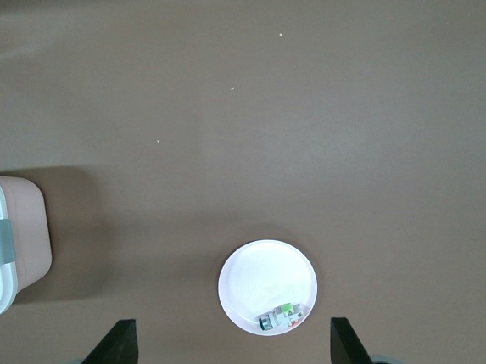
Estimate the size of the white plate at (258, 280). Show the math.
True size ≈ 18.6 cm
Edge pixels: (218, 288), (317, 288)
Size in the image = 317 - 218 = 99 px
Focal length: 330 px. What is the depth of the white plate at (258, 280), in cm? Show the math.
Depth = focal length × true size / size in the image = 330 × 18.6 / 99 = 62.0 cm
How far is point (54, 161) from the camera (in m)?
0.61
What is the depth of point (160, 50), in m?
0.59
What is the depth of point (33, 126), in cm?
60.6
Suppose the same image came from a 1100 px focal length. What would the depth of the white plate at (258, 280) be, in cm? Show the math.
Depth = focal length × true size / size in the image = 1100 × 18.6 / 99 = 206.7 cm
